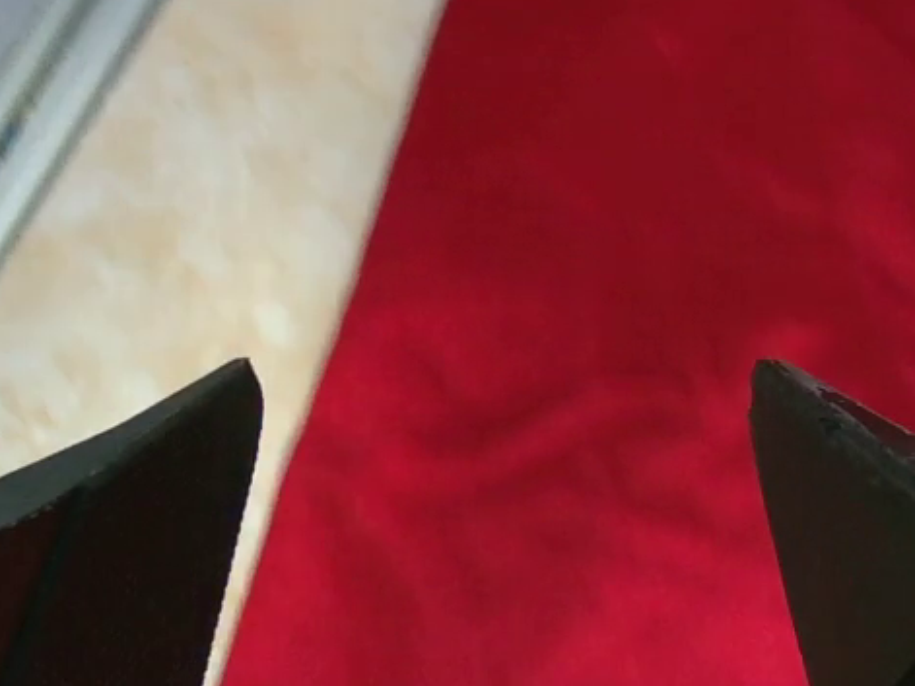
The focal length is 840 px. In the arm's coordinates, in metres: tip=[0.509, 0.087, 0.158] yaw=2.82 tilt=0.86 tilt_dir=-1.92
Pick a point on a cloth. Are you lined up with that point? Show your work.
Cloth: at (803, 138)
Going straight down, the gripper lands at: (490, 329)
Offset right in the image ≈ 0.101 m
Offset up in the image ≈ 0.063 m
Image right, in the arm's axes = (cos(yaw), sin(yaw)) = (cos(2.82), sin(2.82)) = (-0.949, 0.316)
Image up, in the arm's axes = (-sin(yaw), cos(yaw)) = (-0.316, -0.949)
Move = offset right · image right + offset up · image up = 0.101 · (-0.949, 0.316) + 0.063 · (-0.316, -0.949) = (-0.116, -0.028) m
Goal = tip + move = (0.509, 0.087) + (-0.116, -0.028) = (0.393, 0.059) m
Distance to move = √((-0.116)² + (-0.028)²) = 0.119 m
Lined up (within 0.02 m)? 0.119 ≥ 0.02, so no
